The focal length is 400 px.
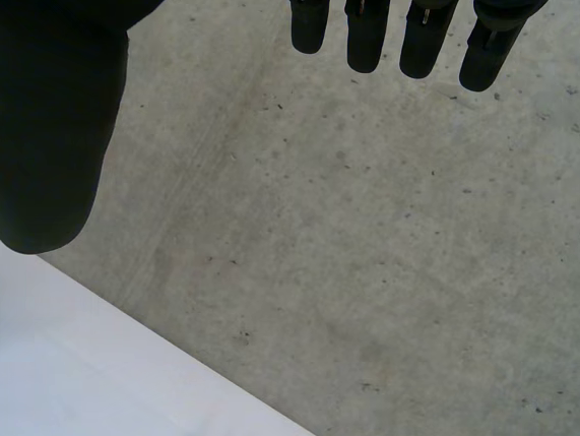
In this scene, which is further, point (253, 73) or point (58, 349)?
point (253, 73)

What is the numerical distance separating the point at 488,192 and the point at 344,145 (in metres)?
0.230

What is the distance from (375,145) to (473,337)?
329 millimetres

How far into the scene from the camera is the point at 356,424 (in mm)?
620

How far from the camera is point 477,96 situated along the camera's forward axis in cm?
61.2

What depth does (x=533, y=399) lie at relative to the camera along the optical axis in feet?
1.928

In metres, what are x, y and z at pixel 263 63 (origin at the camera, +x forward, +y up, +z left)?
(0.658, 0.256, 0.044)

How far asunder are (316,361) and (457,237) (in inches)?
11.46

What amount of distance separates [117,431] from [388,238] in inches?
17.12

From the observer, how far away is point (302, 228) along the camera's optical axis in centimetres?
64.1

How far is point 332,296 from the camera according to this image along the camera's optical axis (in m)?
0.631

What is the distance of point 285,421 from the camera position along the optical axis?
617 mm

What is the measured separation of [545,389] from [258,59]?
67.5 centimetres

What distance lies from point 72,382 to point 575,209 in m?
0.708

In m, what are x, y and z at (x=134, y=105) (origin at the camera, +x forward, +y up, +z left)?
(0.685, 0.194, 0.267)

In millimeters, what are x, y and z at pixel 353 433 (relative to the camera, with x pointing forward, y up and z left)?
(620, -334, -99)

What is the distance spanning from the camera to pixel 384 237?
624 mm

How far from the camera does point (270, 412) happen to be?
0.620 meters

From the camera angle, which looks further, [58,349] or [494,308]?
[494,308]

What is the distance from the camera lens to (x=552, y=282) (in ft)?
1.933

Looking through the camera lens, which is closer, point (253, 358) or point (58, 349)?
point (58, 349)
